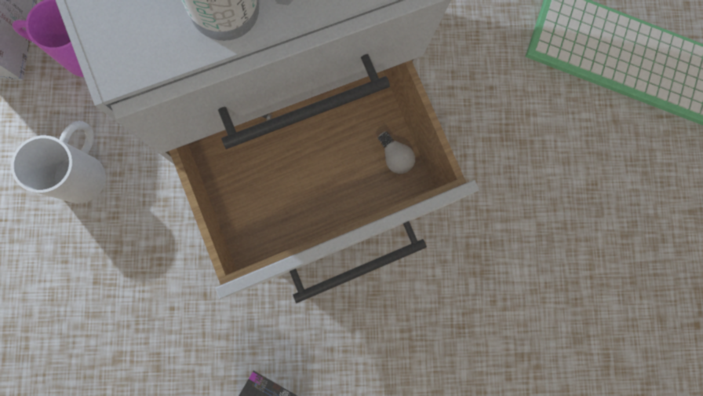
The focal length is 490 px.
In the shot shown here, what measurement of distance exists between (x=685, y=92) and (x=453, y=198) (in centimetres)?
54.5

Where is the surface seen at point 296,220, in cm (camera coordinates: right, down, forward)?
(-6.8, 2.7, 60.1)

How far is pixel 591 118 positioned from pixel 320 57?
55.9 cm

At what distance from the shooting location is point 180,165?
1.672 feet

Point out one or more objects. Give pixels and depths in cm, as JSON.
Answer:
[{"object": "bulb", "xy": [396, 154], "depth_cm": 58.7}, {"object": "mug", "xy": [52, 166], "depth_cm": 69.6}]

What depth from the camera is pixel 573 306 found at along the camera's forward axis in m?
0.74

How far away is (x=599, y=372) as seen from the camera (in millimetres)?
734

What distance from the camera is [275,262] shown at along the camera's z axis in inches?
19.80

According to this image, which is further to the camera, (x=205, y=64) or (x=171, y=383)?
(x=171, y=383)

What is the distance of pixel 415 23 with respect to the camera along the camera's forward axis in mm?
426

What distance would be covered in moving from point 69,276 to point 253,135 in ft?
1.46

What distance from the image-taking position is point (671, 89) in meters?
0.79

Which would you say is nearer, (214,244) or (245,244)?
(214,244)

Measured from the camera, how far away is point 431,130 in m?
0.55

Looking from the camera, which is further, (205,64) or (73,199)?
(73,199)

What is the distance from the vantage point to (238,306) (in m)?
0.71

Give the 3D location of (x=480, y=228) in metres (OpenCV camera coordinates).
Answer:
(0.197, 0.046, 0.751)

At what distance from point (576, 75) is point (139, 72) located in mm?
682
